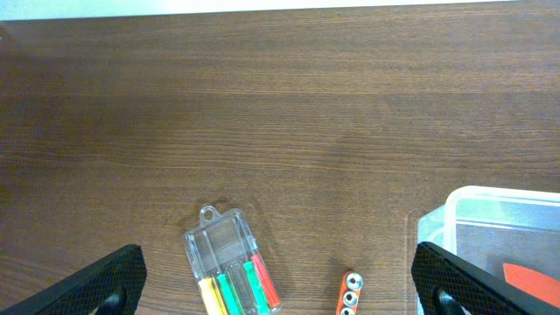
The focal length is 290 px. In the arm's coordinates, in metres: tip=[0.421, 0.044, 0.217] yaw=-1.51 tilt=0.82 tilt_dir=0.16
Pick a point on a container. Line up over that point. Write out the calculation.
Container: pixel (494, 226)
Going straight down, the gripper lands at: (302, 264)
Offset right in the picture ≈ 0.205 m
Offset up in the picture ≈ 0.038 m
Picture right, in the arm's axes = (cos(yaw), sin(yaw)) = (cos(-1.51), sin(-1.51)) = (0.061, -0.998)
Picture up, in the arm's axes = (-sin(yaw), cos(yaw)) = (0.998, 0.061)
Move = offset right × picture right + offset up × picture up = 0.205 × (0.061, -0.998) + 0.038 × (0.998, 0.061) = (0.050, -0.202) m
New position = tip + move = (0.421, 0.044) + (0.050, -0.202) = (0.471, -0.158) m
Length of the move = √(0.050² + (-0.202)²) = 0.208 m
Lined up already (within 0.02 m)? 0.208 ≥ 0.02, so no
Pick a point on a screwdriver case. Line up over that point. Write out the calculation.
Screwdriver case: pixel (236, 285)
Going straight down, the gripper lands at: (302, 264)
Offset right in the picture ≈ -0.069 m
Offset up in the picture ≈ -0.022 m
Picture right, in the arm's axes = (cos(yaw), sin(yaw)) = (cos(-1.51), sin(-1.51)) = (0.061, -0.998)
Picture up, in the arm's axes = (-sin(yaw), cos(yaw)) = (0.998, 0.061)
Move = offset right × picture right + offset up × picture up = -0.069 × (0.061, -0.998) + (-0.022) × (0.998, 0.061) = (-0.026, 0.068) m
New position = tip + move = (0.421, 0.044) + (-0.026, 0.068) = (0.395, 0.112) m
Length of the move = √((-0.026)² + 0.068²) = 0.073 m
Lined up already (within 0.02 m)? 0.073 ≥ 0.02, so no
